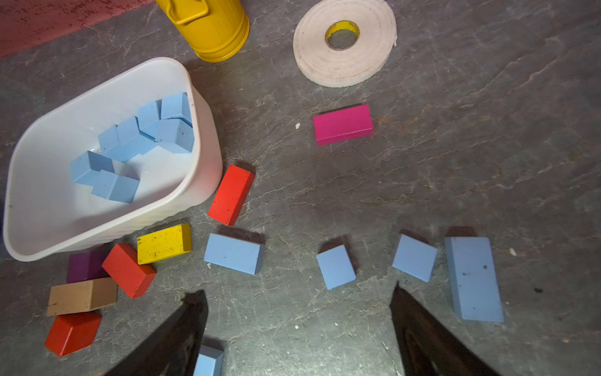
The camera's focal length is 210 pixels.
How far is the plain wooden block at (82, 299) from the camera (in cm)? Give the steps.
Actual size ~ 3.0 cm
Opposite edges: (79, 282), (84, 311)
Apparent size = sqrt((84 - 79)**2 + (311 - 282)**2) = 29 px
Distance from the camera = focal length * actual size / apparent size = 210 * 3.0 / 29 = 21.7 cm
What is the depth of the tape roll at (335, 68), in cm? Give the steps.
Actual size ~ 12.1 cm
Opposite edges: (293, 43), (394, 43)
Apparent size = 394 - 293 = 101 px
Distance from the camera = focal length * actual size / apparent size = 210 * 12.1 / 101 = 25.2 cm
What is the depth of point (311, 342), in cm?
19.9
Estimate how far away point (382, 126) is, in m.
0.232
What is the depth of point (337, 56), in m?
0.252
